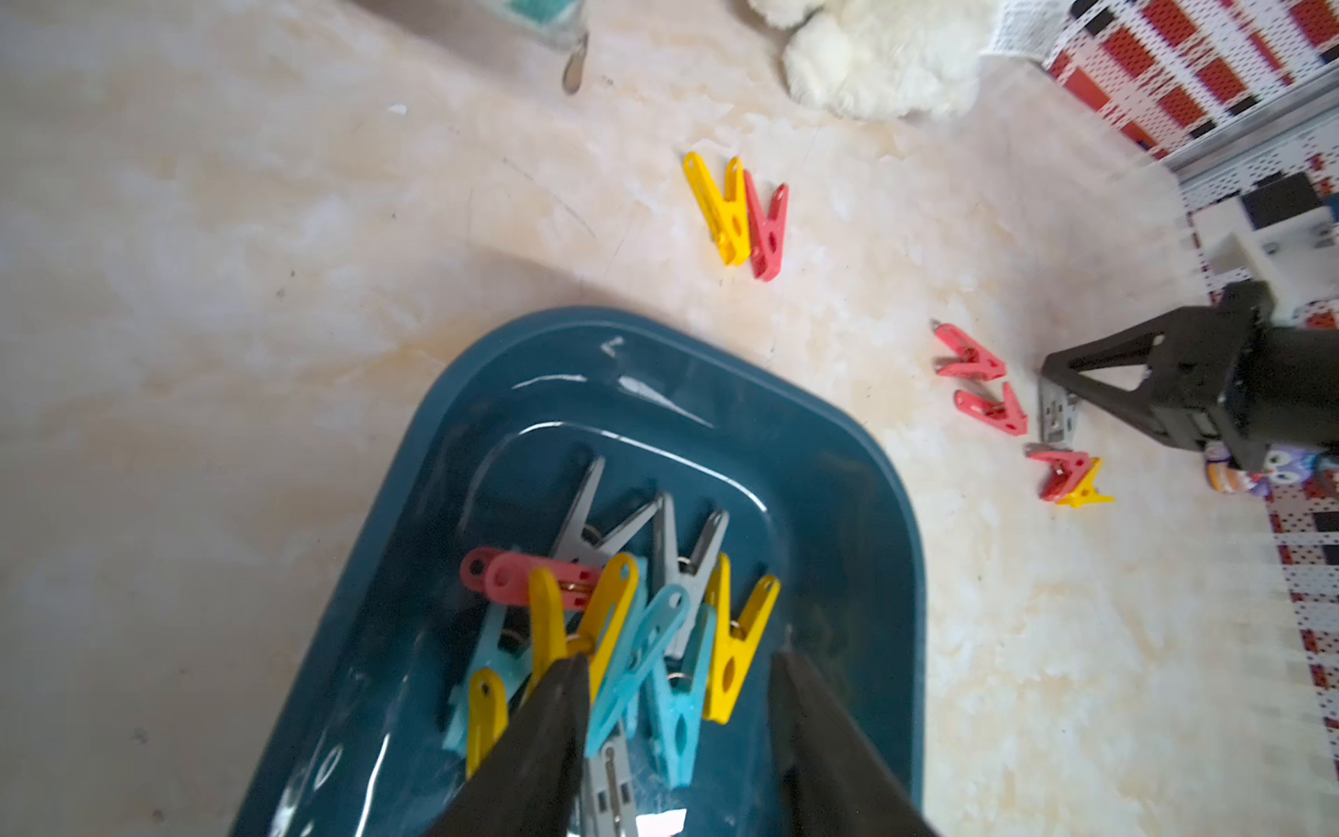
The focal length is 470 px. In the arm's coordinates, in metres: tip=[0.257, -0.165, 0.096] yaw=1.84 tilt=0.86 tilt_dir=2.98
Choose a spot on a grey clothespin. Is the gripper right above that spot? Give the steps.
Grey clothespin: pixel (574, 547)
Where the gripper would land: (605, 645)
Offset right in the picture ≈ -0.005 m
Offset up in the picture ≈ 0.026 m
Picture right, in the arm's axes = (cos(yaw), sin(yaw)) = (cos(1.84), sin(1.84)) = (-0.266, 0.964)
Picture up, in the arm's axes = (-sin(yaw), cos(yaw)) = (-0.964, -0.266)
Move = offset right * picture right + offset up * picture up = -0.005 * (-0.266, 0.964) + 0.026 * (-0.964, -0.266) = (-0.024, -0.012) m
Target = tip + move = (0.257, -0.165) + (-0.024, -0.012) = (0.233, -0.177) m
Distance to move = sqrt((-0.024)^2 + (-0.012)^2) = 0.027 m
Lined up (within 0.02 m)? 0.027 >= 0.02, so no
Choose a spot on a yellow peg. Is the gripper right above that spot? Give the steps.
Yellow peg: pixel (485, 684)
Where the gripper would land: (605, 645)
Offset right in the picture ≈ -0.031 m
Offset up in the picture ≈ -0.009 m
Picture right, in the arm's axes = (cos(yaw), sin(yaw)) = (cos(1.84), sin(1.84)) = (-0.266, 0.964)
Picture up, in the arm's axes = (-sin(yaw), cos(yaw)) = (-0.964, -0.266)
Move = offset right * picture right + offset up * picture up = -0.031 * (-0.266, 0.964) + (-0.009) * (-0.964, -0.266) = (0.017, -0.027) m
Target = tip + move = (0.257, -0.165) + (0.017, -0.027) = (0.274, -0.192) m
Distance to move = sqrt(0.017^2 + (-0.027)^2) = 0.032 m
Lined up (within 0.02 m)? 0.032 >= 0.02, so no
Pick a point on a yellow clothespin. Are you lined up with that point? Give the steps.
Yellow clothespin: pixel (736, 635)
Where the gripper would land: (605, 645)
Offset right in the picture ≈ 0.063 m
Offset up in the picture ≈ -0.004 m
Picture right, in the arm's axes = (cos(yaw), sin(yaw)) = (cos(1.84), sin(1.84)) = (-0.266, 0.964)
Picture up, in the arm's axes = (-sin(yaw), cos(yaw)) = (-0.964, -0.266)
Move = offset right * picture right + offset up * picture up = 0.063 * (-0.266, 0.964) + (-0.004) * (-0.964, -0.266) = (-0.013, 0.062) m
Target = tip + move = (0.257, -0.165) + (-0.013, 0.062) = (0.244, -0.103) m
Distance to move = sqrt((-0.013)^2 + 0.062^2) = 0.063 m
Lined up (within 0.02 m)? 0.063 >= 0.02, so no
